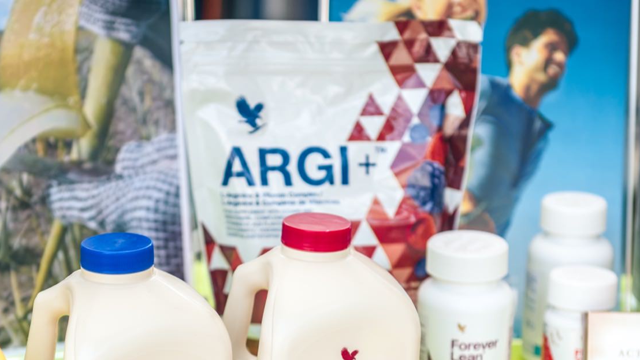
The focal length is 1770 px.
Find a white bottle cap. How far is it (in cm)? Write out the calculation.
Location: (467, 256)
Endpoints: (427, 255), (508, 258)
Size in pixels = √((508 − 427)² + (258 − 255)²) = 81 px
Physical size ≈ 5.8 cm
Distance from the camera = focal length × physical size ÷ size in pixels = 1770 × 5.8 ÷ 81 = 126.7 cm
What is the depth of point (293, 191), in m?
1.354
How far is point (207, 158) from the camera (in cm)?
135.2
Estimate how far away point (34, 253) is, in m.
1.406
